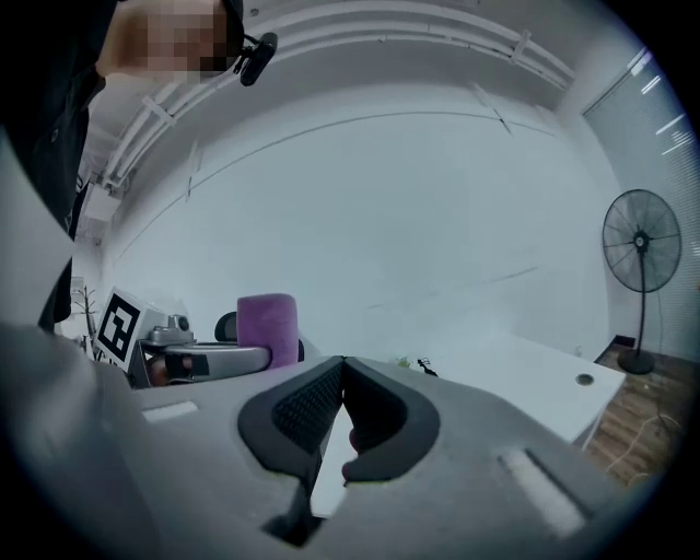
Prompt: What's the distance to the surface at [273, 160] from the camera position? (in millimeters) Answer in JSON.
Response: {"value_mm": 820}

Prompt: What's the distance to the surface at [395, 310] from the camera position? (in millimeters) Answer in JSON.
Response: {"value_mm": 722}

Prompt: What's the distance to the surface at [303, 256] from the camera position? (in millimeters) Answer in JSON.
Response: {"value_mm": 787}

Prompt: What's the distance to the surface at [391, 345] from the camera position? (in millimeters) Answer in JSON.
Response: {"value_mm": 717}

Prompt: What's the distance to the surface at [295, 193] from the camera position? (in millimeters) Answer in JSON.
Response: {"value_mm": 796}

